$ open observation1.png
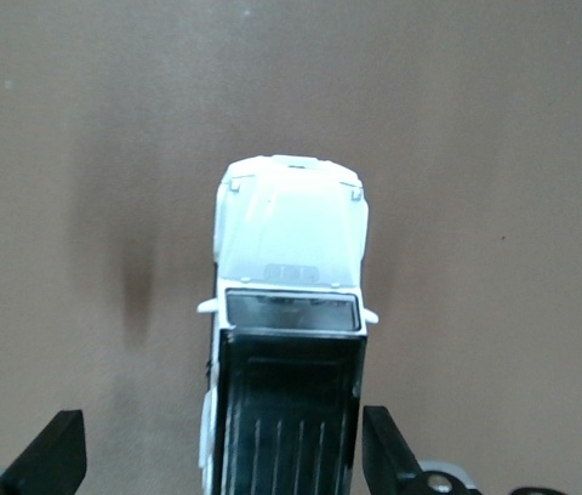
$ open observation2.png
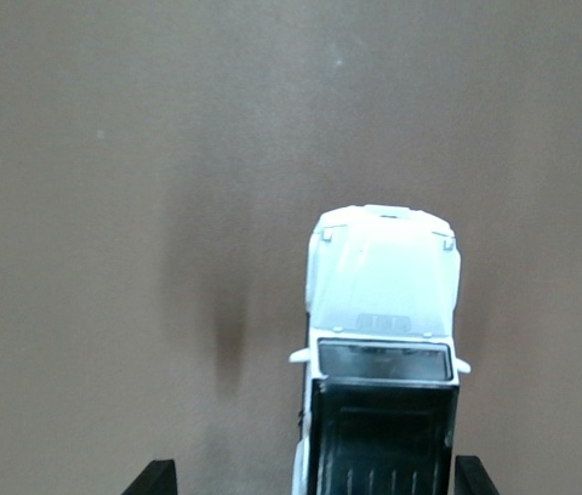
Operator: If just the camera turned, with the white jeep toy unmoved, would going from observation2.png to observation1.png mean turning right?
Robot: yes
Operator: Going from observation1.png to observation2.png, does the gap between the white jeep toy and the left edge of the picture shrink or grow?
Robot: grow
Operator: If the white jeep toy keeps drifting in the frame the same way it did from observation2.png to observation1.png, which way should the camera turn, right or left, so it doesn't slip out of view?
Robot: left
